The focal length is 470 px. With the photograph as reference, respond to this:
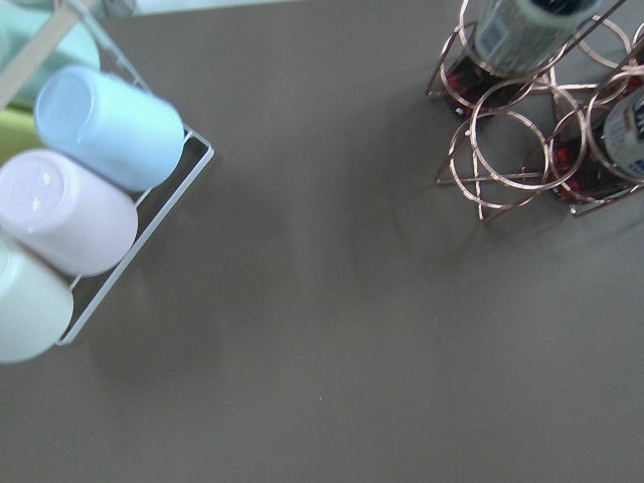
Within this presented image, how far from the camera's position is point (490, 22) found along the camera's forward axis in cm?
33.9

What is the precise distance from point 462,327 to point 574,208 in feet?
0.526

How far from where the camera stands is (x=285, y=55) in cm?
48.1

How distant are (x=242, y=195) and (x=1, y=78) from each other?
0.736 ft

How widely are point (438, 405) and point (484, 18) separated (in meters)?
0.326

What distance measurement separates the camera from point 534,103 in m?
0.469

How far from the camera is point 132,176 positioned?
1.112ft

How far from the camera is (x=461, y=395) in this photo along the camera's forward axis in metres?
0.430

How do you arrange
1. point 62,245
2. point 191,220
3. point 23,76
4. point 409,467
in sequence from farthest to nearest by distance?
point 191,220
point 409,467
point 62,245
point 23,76

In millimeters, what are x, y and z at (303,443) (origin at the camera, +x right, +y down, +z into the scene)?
(-17, 181, 425)

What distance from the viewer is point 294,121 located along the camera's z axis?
1.545 ft

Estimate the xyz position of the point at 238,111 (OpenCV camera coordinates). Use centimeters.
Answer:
(-8.4, -13.5, 47.3)

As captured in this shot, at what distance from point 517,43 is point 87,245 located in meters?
0.335

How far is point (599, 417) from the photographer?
1.396 ft

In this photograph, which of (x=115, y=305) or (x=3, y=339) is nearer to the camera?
(x=3, y=339)

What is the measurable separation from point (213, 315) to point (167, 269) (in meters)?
0.064

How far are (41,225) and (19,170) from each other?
0.038m

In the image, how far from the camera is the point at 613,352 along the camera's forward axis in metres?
0.434

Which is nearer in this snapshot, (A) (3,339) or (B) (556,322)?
(A) (3,339)

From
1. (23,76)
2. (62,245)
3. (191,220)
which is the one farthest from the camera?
(191,220)

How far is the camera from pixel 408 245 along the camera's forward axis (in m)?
0.451

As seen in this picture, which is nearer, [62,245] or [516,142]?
[62,245]

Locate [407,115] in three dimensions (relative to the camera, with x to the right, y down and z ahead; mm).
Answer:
(85, -130, 470)
